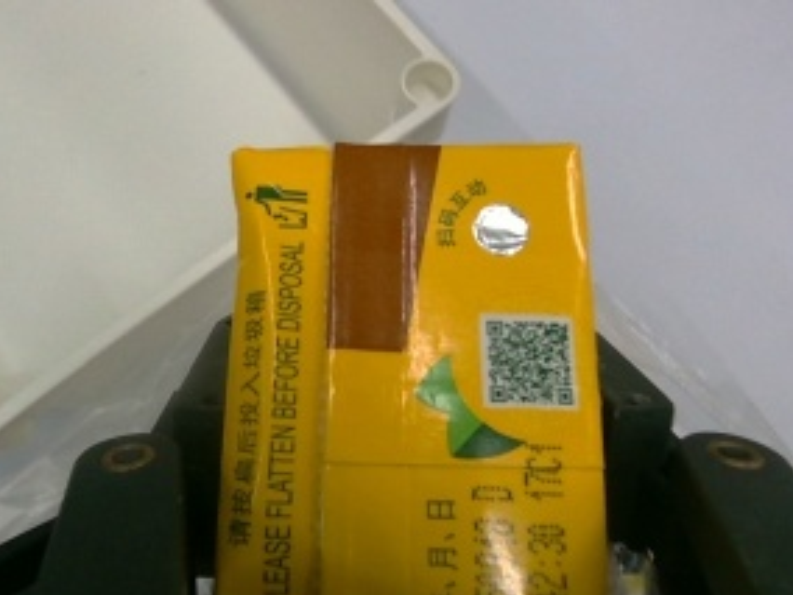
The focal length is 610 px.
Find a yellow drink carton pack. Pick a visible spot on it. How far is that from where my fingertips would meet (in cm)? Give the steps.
Where the fingertips would meet: pixel (410, 370), depth ≈ 11.2 cm
Yellow drink carton pack: pixel (414, 498), depth ≈ 6.9 cm
Ahead = object depth − fingertip depth = 6.9 − 11.2 = -4.3 cm
Right of the fingertips ≈ -0.3 cm
Down from the fingertips ≈ 1.2 cm
Straight-line distance = √(ahead² + right² + down²) = √((-4.3)² + (-0.3)² + 1.2²) = 4.5 cm
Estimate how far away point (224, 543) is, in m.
0.07
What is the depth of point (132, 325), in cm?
17.6
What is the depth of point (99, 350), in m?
0.17
